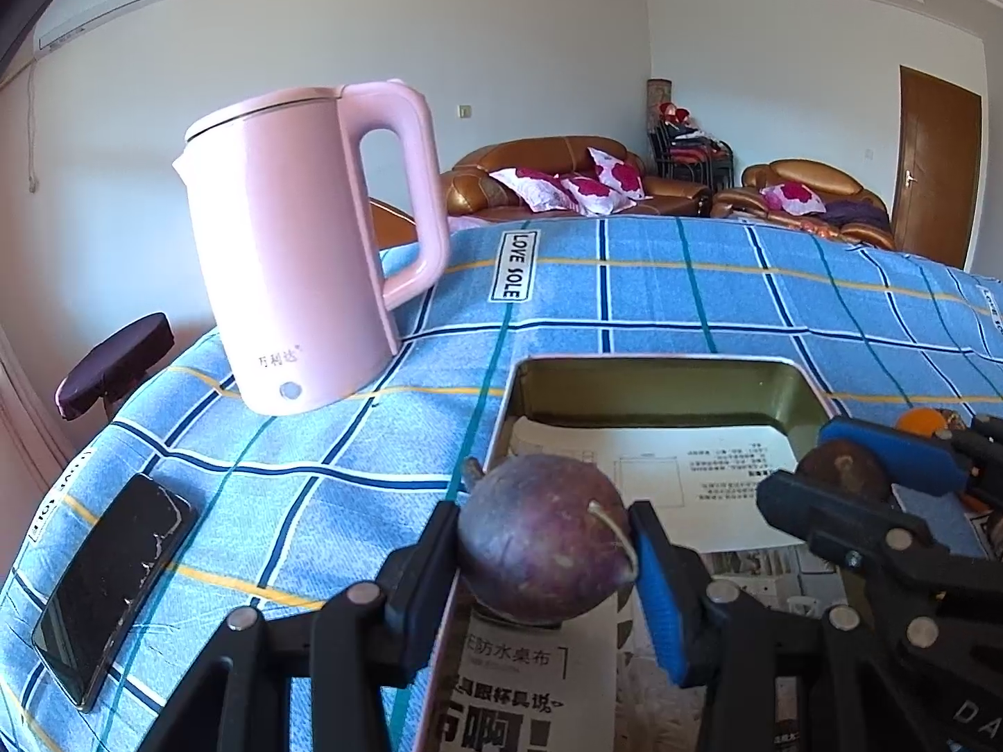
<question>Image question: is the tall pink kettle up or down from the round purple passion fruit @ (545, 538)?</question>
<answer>Up</answer>
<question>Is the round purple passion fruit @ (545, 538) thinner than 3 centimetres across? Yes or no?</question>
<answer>No</answer>
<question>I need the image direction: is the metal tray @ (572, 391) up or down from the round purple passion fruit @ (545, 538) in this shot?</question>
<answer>Up</answer>
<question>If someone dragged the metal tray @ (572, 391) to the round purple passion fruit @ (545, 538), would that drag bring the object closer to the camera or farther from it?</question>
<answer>Closer</answer>
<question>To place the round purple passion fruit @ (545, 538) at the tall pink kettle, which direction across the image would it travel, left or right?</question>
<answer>Left</answer>
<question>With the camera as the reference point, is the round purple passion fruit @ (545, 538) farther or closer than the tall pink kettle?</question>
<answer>Closer</answer>
